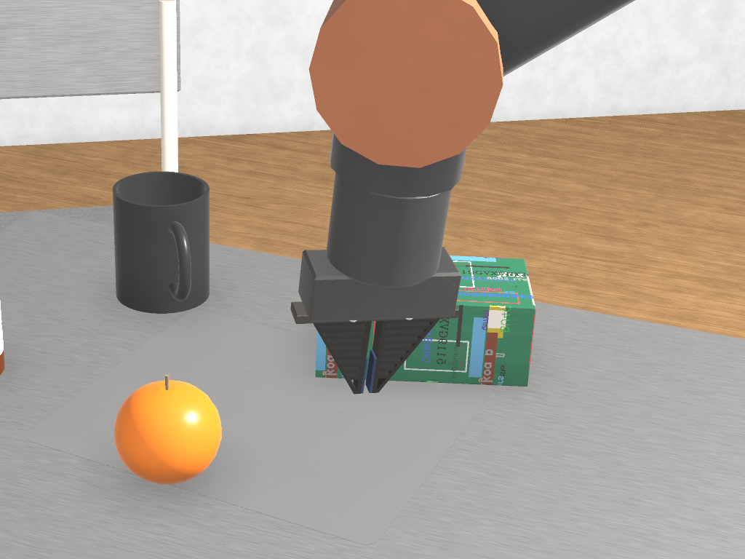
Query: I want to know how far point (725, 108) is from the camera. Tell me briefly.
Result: The scene depth at point (725, 108) is 4.58 m.
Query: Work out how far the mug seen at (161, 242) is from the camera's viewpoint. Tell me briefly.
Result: The mug seen at (161, 242) sits 1.11 m from the camera.
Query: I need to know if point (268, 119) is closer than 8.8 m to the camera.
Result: yes
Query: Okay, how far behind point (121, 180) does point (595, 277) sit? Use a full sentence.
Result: From the viewpoint, point (595, 277) is farther than point (121, 180) by approximately 2.18 m.
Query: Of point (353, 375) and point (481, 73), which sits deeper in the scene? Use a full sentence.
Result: Given point (353, 375) and point (481, 73), the farther one from the lens is point (353, 375).
